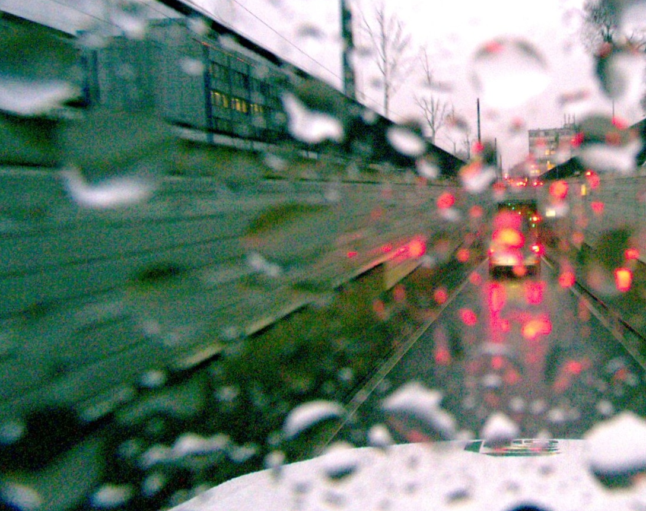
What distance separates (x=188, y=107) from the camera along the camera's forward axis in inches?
185

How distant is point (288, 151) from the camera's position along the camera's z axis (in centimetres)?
627

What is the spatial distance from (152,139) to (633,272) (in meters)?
11.0

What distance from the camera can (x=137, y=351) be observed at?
3845 millimetres

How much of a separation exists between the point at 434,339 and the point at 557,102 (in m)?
30.8

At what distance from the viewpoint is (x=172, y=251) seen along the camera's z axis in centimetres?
408

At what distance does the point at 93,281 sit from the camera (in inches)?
134

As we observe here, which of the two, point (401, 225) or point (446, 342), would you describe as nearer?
point (446, 342)

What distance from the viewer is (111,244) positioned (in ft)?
11.7

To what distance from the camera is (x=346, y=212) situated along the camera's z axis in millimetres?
7603

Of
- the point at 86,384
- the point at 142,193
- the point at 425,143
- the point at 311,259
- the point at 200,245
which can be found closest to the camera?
the point at 86,384

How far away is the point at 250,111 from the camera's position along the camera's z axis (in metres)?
5.62

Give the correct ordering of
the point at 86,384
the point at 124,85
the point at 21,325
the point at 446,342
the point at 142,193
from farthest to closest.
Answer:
the point at 446,342 > the point at 124,85 > the point at 142,193 > the point at 86,384 > the point at 21,325

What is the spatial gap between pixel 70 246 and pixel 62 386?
0.65 meters

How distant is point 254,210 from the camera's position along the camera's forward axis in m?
5.18

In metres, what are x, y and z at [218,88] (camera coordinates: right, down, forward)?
(-0.79, -1.37, 5.17)

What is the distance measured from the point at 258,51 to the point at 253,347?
109 inches

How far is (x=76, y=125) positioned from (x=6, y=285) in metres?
0.91

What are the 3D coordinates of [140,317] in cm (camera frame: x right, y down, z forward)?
(-95, 33, 377)

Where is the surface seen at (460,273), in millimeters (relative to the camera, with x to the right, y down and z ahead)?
(4219, 553, 17328)

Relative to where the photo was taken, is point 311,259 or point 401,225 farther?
point 401,225

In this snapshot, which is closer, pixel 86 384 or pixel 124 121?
pixel 86 384

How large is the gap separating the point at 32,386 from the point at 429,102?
25596mm
